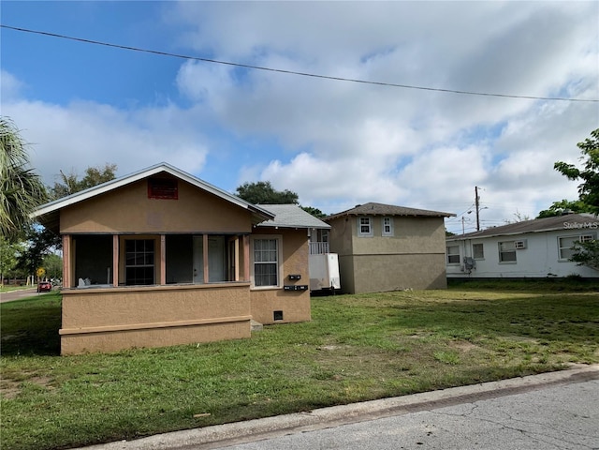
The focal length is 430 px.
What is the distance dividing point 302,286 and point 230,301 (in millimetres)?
2960

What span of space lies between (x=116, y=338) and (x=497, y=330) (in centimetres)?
857

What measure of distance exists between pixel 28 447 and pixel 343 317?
9.74 m

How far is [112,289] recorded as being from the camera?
9297 millimetres

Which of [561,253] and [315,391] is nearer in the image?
[315,391]

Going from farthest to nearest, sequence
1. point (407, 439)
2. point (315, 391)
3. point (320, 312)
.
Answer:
point (320, 312), point (315, 391), point (407, 439)

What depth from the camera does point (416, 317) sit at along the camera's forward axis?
12.6m

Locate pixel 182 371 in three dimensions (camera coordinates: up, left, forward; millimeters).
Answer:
(-2351, 1870, 6980)

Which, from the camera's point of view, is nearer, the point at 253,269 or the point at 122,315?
the point at 122,315

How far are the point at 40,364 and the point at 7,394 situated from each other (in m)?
2.03

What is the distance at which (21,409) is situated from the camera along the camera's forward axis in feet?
17.8

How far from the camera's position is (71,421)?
4891 mm

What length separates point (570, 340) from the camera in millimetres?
8953

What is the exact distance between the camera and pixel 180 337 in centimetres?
965

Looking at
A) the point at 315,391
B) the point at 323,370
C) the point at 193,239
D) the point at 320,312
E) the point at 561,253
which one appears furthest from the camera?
the point at 561,253

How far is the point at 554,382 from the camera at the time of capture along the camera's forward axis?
6246 millimetres

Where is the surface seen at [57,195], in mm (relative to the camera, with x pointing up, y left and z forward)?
(1597, 13109, 23562)

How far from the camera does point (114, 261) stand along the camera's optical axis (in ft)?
31.0

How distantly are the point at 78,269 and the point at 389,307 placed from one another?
1005 centimetres

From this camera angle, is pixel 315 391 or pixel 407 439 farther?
pixel 315 391

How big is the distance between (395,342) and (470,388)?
2.99 m

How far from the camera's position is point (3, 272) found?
56844 mm

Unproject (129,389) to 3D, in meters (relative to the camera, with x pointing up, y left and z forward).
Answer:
(-2.29, 2.37, 6.07)
